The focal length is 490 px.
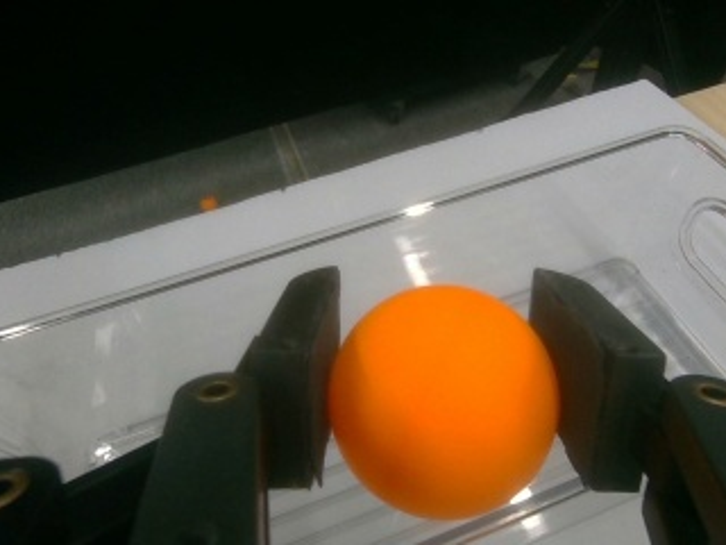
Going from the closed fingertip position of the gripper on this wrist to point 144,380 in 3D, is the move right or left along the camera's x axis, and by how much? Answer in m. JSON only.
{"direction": "left", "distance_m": 0.096}

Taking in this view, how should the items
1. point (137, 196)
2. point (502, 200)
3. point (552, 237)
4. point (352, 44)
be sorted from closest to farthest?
point (502, 200), point (552, 237), point (352, 44), point (137, 196)

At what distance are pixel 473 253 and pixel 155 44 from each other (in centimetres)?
87.4

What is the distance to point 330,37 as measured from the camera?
0.980 meters

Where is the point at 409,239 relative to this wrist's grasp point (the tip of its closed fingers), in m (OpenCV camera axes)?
(0.002, -0.018, 0.064)

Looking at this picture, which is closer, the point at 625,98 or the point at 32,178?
the point at 625,98

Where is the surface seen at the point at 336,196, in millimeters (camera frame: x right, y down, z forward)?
(-14, -43, 278)

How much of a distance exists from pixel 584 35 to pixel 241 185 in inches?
36.09

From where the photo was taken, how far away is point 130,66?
887 mm

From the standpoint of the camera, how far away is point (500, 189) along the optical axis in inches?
6.71

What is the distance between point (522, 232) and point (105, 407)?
17.5 cm

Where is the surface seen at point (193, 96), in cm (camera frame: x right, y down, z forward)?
(-33.4, -35.0, 99.7)

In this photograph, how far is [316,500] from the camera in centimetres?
17.9

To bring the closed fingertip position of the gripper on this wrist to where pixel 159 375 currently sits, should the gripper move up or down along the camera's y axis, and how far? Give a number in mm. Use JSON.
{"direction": "down", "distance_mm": 32}

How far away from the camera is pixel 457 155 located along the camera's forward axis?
0.950ft

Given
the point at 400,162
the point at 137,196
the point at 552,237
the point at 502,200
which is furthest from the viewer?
the point at 137,196

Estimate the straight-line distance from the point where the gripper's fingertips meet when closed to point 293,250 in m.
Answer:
0.063

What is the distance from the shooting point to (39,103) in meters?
0.890

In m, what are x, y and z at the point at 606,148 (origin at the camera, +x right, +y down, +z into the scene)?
(0.088, -0.045, 0.173)

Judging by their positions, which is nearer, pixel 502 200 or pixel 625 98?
pixel 502 200

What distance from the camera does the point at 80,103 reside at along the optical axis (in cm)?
91.4

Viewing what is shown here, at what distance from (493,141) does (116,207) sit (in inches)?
46.09

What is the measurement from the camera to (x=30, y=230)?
1.221 meters

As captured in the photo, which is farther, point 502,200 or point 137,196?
point 137,196

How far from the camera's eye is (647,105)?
0.302 meters

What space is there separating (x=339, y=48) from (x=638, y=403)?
1.067 meters

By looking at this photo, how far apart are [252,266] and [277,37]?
2.973 ft
